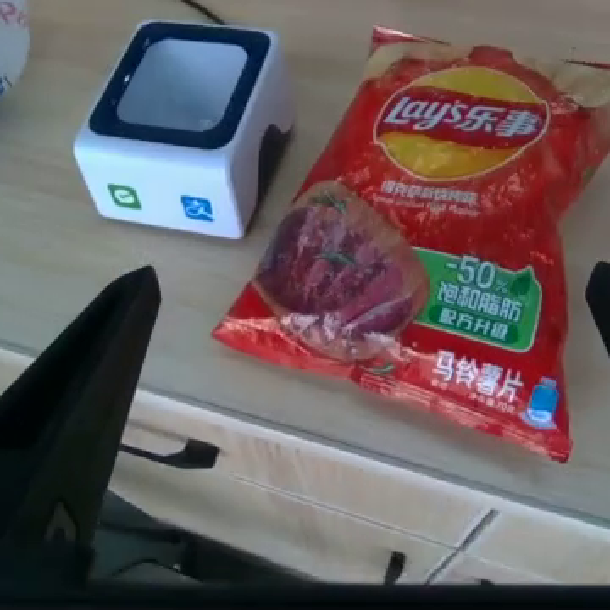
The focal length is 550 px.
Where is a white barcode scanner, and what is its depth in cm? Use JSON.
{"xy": [182, 136], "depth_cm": 28.7}
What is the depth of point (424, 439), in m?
0.264
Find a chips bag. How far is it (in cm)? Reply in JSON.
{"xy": [400, 297], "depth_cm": 24.0}
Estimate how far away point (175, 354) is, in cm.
29.5
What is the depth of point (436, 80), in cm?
29.1
